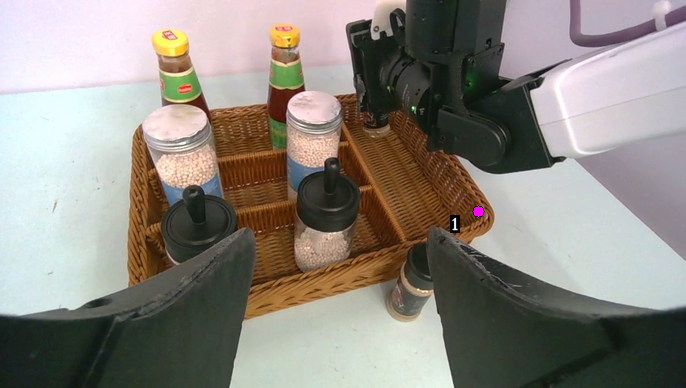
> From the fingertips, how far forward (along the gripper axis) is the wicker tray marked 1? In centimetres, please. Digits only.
17.3
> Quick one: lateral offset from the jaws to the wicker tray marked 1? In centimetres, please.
right 16.6
